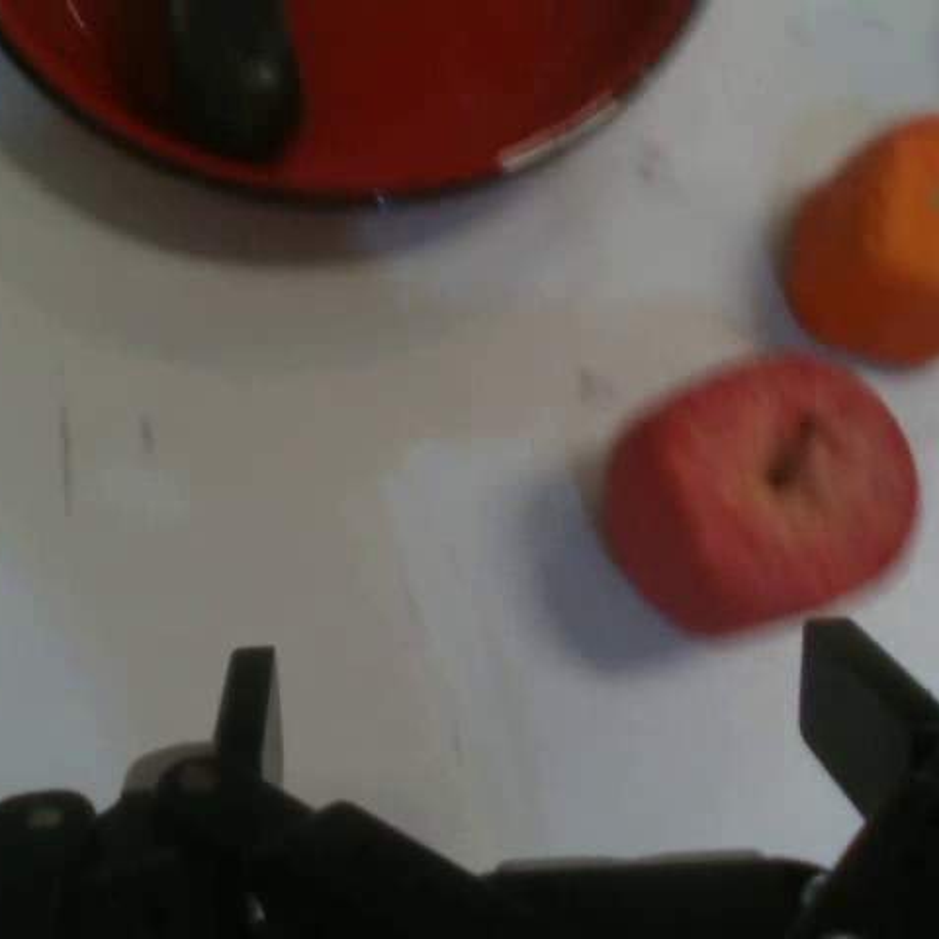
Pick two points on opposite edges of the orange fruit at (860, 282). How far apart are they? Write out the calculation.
Real span ≈ 5.8 cm
Endpoints: (860, 149), (860, 357)
Span in pixels = 357 - 149 = 208 px
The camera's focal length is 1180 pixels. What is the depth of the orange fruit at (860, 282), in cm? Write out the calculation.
Distance = focal length * real span / span in pixels = 1180 * 5.8 / 208 = 32.9 cm
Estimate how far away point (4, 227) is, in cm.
35.6
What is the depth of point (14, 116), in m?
0.365
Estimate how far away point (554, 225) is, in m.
0.363
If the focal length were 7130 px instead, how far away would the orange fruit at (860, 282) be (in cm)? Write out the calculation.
Distance = focal length * real span / span in pixels = 7130 * 5.8 / 208 = 198.8 cm
